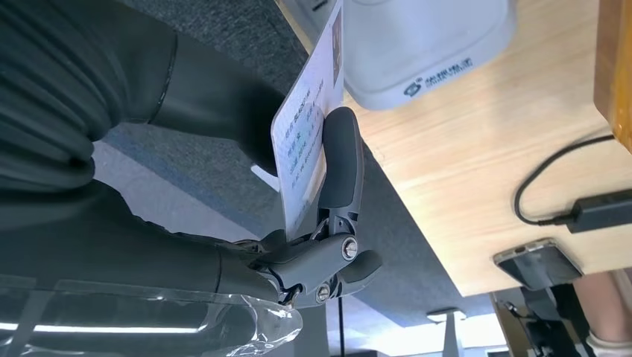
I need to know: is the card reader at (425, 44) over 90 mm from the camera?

yes

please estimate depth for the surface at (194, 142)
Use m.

1.326 m

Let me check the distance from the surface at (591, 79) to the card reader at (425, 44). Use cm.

14.5 cm

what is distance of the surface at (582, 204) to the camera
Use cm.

33.3 cm

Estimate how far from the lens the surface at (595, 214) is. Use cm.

33.4 cm

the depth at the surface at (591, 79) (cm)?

22.9 cm

